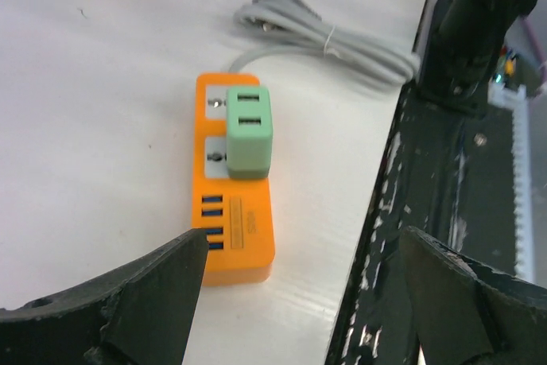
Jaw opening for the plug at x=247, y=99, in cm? 2.5 centimetres
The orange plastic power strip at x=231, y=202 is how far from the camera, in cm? 21.4 centimetres
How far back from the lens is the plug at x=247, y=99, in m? 0.203 metres
